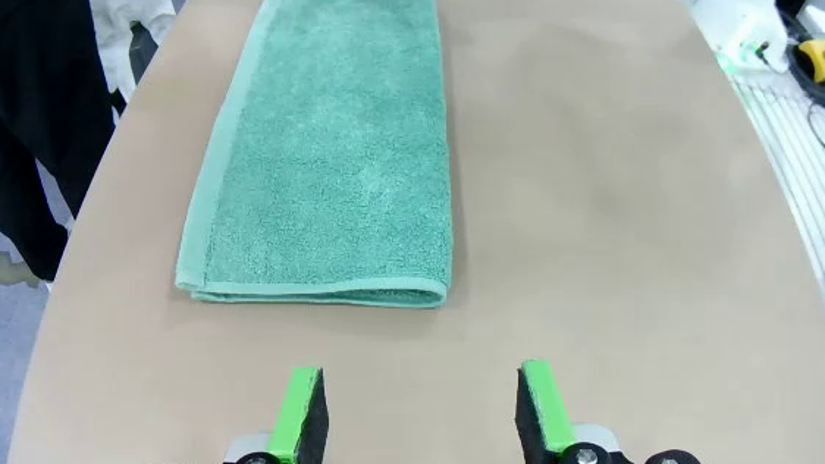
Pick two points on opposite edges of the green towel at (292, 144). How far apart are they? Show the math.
Actual span ≈ 17.8 cm
Endpoints: (209, 144), (445, 144)
Span in the image = 445 - 209 = 236 px
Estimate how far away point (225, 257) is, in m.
0.328
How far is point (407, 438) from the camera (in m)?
0.282
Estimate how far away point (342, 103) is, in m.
0.405
